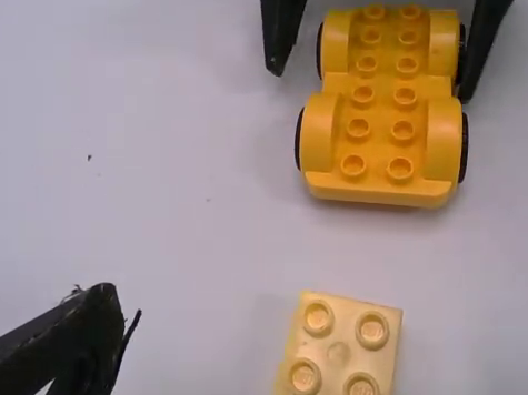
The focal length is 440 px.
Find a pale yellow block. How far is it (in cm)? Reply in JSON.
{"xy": [337, 354], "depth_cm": 12.2}
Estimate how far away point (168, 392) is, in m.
0.140
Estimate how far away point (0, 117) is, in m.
0.216
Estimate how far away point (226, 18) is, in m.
0.239
